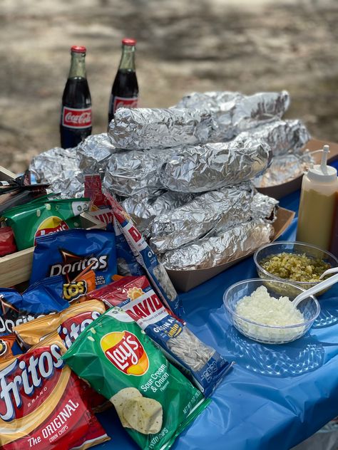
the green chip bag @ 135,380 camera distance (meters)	1.04
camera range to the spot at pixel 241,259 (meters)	1.36
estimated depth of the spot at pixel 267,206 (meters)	1.40
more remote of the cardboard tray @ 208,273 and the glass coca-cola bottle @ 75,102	glass coca-cola bottle
